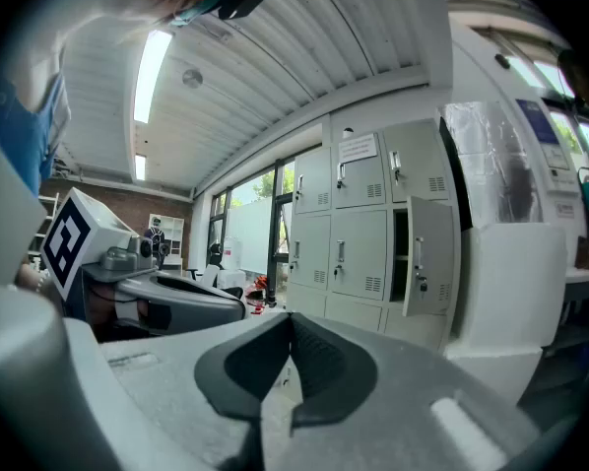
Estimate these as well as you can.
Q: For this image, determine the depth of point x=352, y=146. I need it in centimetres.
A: 77.9cm.
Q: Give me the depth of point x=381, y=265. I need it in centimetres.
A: 62.8cm.
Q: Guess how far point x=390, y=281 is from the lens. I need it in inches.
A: 23.3in.
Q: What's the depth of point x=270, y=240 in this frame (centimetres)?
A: 224.7cm.
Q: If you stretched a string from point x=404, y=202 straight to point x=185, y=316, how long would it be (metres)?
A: 0.801m.
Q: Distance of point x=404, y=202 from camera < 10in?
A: Nope.
